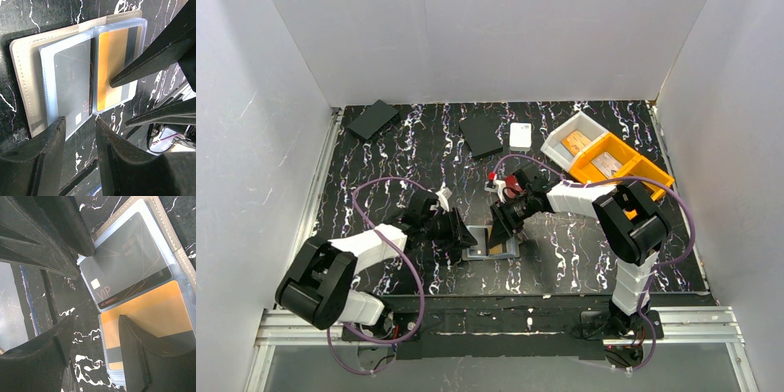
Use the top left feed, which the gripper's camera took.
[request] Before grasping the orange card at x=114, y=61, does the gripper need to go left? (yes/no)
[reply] no
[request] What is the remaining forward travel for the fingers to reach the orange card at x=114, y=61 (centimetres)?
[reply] 6.1 cm or so.
